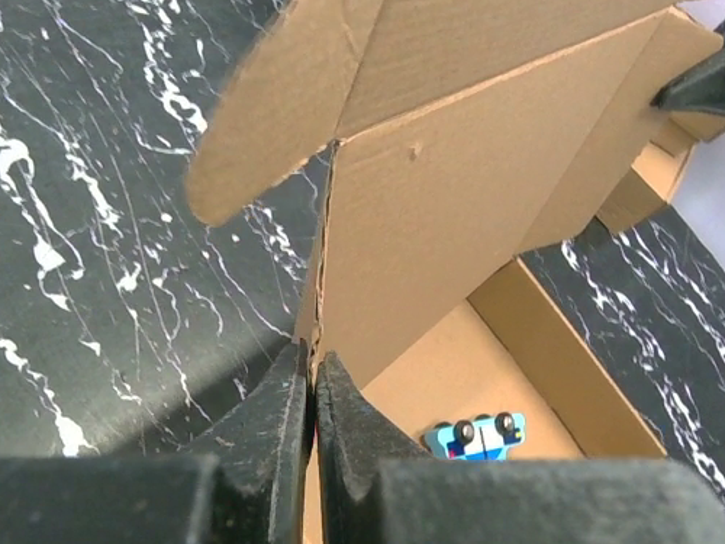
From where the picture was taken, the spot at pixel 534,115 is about 23.9 cm away.
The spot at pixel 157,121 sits 40.6 cm from the camera.
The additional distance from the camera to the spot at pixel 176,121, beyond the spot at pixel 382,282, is 18.5 cm.
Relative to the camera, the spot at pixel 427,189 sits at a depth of 20.5 cm.
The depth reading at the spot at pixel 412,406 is 39.9 cm.
